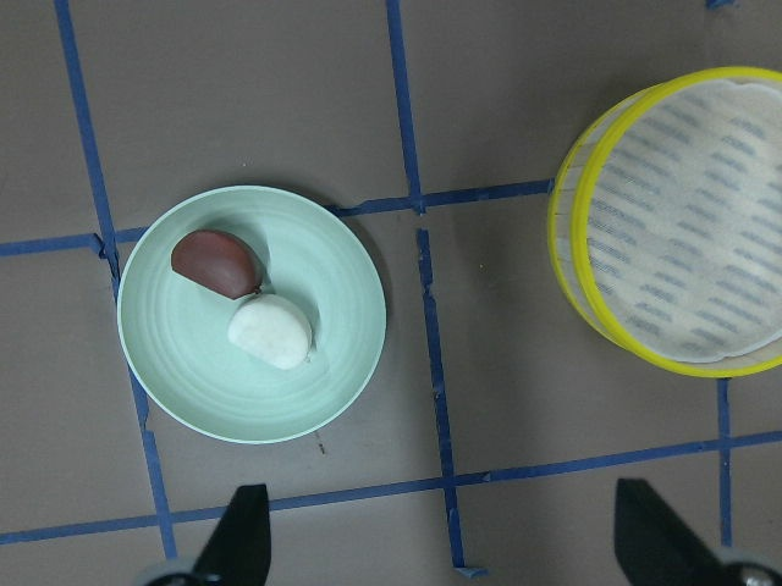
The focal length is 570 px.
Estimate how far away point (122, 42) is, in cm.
42.2
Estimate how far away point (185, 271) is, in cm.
41.0
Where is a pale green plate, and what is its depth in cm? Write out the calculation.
Position in the image: (213, 387)
Endpoints: (119, 314), (385, 314)
Apparent size = 385 - 119 = 266 px
True size ≈ 20.1 cm
Depth = focal length × true size / apparent size = 570 × 20.1 / 266 = 43.1 cm
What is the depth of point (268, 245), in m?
0.446
